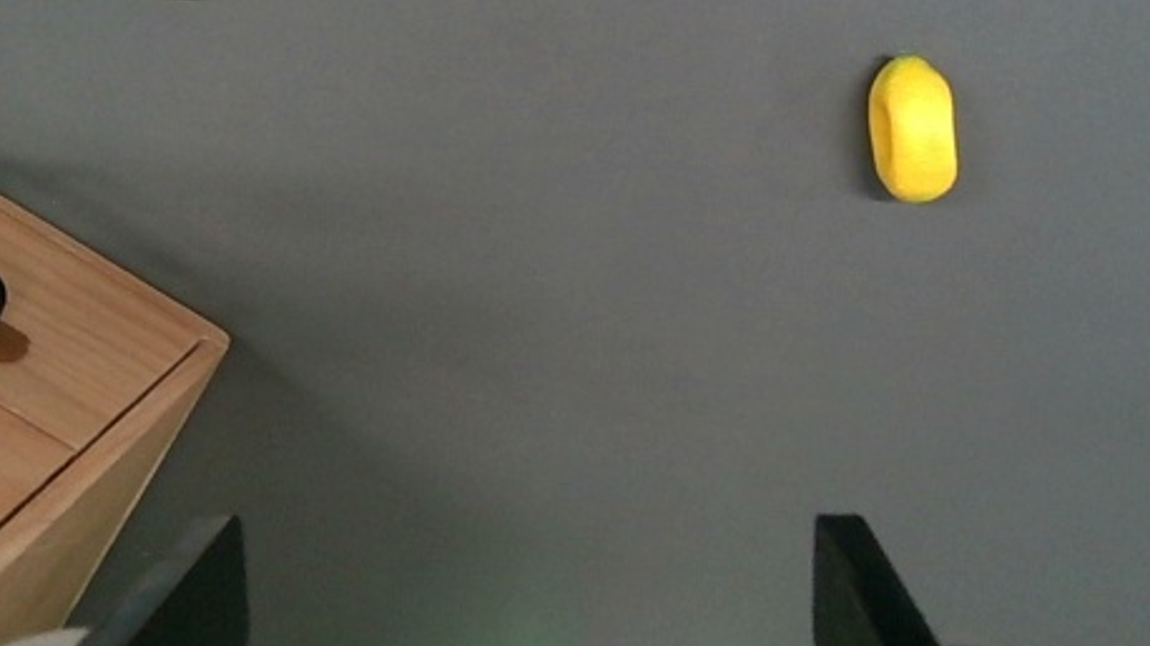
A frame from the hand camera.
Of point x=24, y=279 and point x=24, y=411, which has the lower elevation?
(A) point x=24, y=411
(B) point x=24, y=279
(B)
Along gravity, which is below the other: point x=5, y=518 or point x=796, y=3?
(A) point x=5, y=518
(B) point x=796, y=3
(B)
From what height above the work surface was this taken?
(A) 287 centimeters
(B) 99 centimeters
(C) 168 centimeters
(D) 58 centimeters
(D)
